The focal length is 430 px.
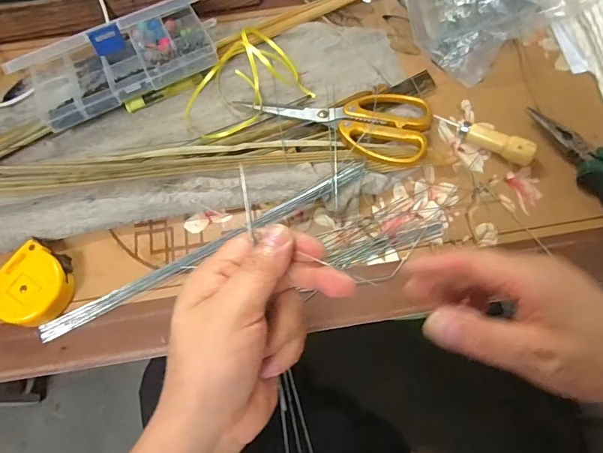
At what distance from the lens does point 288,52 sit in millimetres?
448

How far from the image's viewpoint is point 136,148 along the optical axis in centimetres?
40.8

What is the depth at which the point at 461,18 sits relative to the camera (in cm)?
44.2

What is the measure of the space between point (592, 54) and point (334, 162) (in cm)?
28.4

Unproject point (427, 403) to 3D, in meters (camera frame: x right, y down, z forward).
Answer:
(0.253, 0.356, 0.865)

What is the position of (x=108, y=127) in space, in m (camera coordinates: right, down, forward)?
(-0.189, -0.097, 0.420)

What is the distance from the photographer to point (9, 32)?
0.447 meters

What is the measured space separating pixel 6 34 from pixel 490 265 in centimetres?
51.3

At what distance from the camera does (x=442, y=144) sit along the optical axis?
1.328 feet

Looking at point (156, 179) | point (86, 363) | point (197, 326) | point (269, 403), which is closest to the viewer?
point (197, 326)

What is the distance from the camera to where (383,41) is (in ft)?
1.463

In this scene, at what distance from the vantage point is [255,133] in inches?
15.87

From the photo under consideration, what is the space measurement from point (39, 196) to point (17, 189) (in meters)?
0.017

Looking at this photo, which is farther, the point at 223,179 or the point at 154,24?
the point at 154,24

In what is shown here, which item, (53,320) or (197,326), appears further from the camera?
(53,320)

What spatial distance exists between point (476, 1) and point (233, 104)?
26.7 centimetres

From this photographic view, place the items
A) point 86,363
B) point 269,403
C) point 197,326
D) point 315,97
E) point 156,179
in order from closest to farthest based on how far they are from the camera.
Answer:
point 197,326 → point 269,403 → point 86,363 → point 156,179 → point 315,97

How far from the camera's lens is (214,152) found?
0.389 metres

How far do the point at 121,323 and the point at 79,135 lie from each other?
0.194 m

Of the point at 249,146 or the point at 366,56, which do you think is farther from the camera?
the point at 366,56

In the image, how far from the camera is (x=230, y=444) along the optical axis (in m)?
0.224

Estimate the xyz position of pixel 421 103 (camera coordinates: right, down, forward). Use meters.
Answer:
(0.113, -0.116, 0.403)

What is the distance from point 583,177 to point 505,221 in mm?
81
